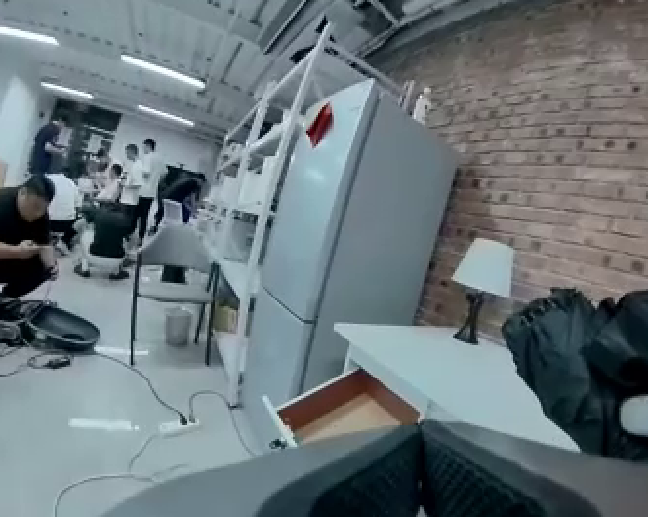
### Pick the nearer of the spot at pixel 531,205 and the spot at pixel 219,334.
The spot at pixel 531,205.

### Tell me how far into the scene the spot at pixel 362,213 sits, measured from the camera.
About 39.9 inches.

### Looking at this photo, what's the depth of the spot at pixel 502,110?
About 43.6 inches.

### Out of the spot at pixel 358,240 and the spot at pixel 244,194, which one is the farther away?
The spot at pixel 244,194.

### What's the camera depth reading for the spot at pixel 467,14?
About 57.5 inches.

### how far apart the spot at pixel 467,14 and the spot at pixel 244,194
About 73.6 inches.

